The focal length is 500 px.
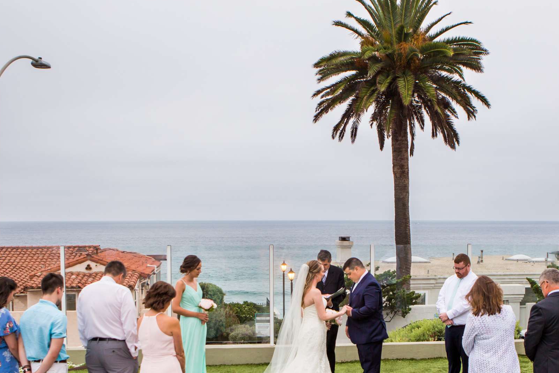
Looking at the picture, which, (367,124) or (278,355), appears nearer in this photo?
(278,355)

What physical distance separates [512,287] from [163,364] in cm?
821

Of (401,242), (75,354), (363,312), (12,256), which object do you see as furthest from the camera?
(401,242)

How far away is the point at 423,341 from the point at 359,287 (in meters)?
3.95

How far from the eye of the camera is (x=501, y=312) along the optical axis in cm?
437

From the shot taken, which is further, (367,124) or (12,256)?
(367,124)

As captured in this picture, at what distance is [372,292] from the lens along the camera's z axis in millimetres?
6423

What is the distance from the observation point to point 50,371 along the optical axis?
486 centimetres

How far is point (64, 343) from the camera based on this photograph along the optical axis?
4787mm

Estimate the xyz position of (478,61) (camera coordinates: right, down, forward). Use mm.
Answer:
(5962, -3746, 14835)

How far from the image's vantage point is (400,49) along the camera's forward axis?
14293mm

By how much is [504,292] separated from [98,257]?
328 inches

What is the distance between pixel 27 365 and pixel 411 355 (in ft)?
22.6

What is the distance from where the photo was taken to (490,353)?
434 cm

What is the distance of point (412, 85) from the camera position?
537 inches

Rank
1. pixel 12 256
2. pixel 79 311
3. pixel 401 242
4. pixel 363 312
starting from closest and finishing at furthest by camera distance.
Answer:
1. pixel 79 311
2. pixel 363 312
3. pixel 12 256
4. pixel 401 242

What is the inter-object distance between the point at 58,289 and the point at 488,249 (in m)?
8.53

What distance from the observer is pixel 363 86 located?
576 inches

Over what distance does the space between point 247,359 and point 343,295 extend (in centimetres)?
317

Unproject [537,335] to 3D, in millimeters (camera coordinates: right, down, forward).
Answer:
(2334, 1343, 4256)

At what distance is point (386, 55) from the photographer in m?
14.4

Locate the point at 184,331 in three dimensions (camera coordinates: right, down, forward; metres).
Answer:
(-1.30, 2.00, 6.96)
